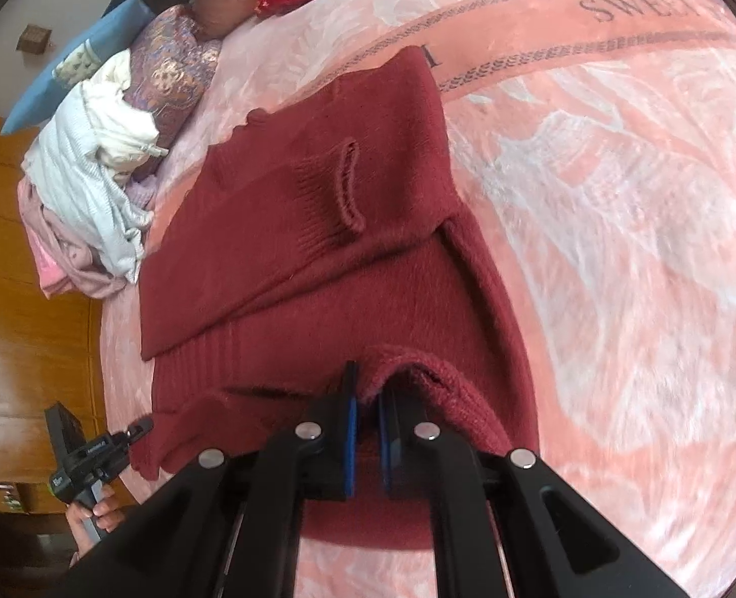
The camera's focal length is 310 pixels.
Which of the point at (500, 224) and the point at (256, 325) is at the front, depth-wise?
point at (500, 224)

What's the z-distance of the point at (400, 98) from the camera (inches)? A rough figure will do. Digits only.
8

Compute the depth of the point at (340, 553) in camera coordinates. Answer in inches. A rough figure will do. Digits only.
8

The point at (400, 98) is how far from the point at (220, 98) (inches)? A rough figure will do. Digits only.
17

